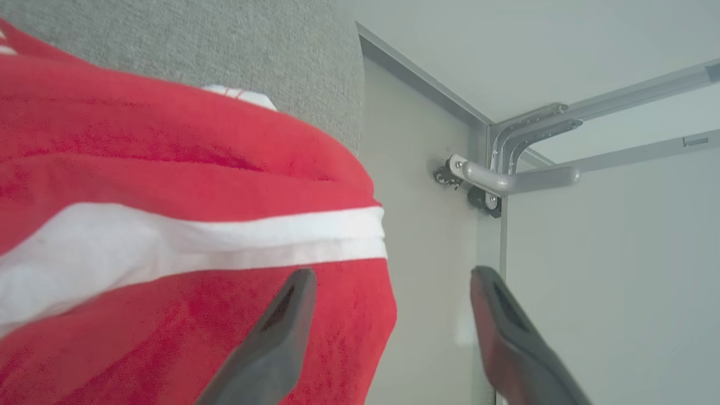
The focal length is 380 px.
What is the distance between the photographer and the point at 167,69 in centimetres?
17.0

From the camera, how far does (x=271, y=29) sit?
8.35 inches

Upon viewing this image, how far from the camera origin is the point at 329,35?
0.783 ft

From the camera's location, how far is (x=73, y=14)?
0.504 ft
